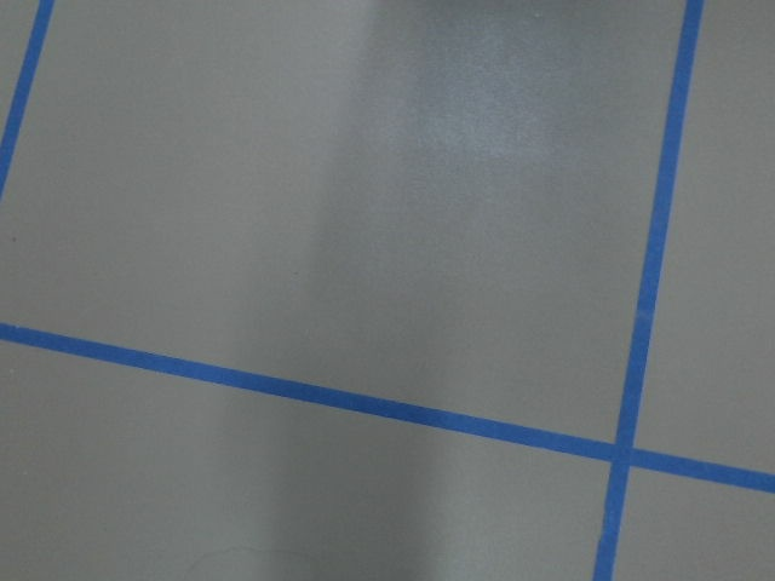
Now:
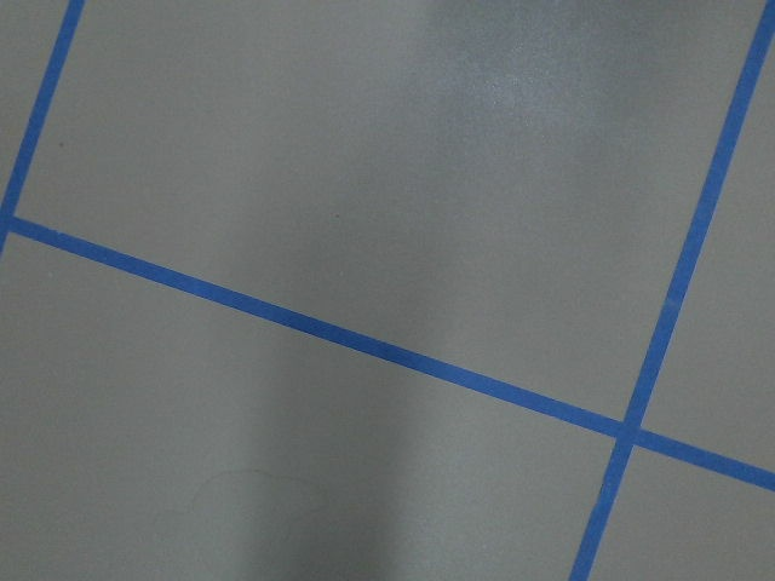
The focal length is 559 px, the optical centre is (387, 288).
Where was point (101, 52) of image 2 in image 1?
[46, 144]
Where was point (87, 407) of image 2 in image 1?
[62, 505]
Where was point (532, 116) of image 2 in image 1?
[476, 151]
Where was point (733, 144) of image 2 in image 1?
[676, 152]
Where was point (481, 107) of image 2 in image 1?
[425, 148]
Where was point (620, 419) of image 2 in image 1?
[612, 441]
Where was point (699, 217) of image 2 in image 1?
[655, 227]
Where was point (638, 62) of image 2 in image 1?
[571, 86]
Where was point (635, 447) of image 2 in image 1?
[631, 468]
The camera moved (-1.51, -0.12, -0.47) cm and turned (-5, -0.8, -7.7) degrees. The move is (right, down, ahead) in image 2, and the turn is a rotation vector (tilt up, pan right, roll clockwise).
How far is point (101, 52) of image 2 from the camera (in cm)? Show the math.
In image 1: (46, 144)
Lens distortion: small
Corrected for the turn = (46, 144) rotated by (5, 0.8, 7.7) degrees = (73, 47)
Disparity in x = 73 - 101 = -28 px
Pixels from centre = 73 - 387 = -314 px
Depth = (focal length * move right - pixels from centre * move ahead) / disparity = (559 * (-1.51) - (-314) * (-0.47)) / (-28) = (-844.09 - 147.58) / (-28) = -991.67 / (-28) = 35.4 cm
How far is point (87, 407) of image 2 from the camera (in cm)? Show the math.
In image 1: (62, 505)
Lens distortion: small
Corrected for the turn = (62, 505) rotated by (5, 0.8, 7.7) degrees = (59, 406)
Disparity in x = 59 - 87 = -28 px
Pixels from centre = 59 - 387 = -328 px
Depth = (focal length * move right - pixels from centre * move ahead) / disparity = (559 * (-1.51) - (-328) * (-0.47)) / (-28) = (-844.09 - 154.16) / (-28) = -998.25 / (-28) = 35.7 cm
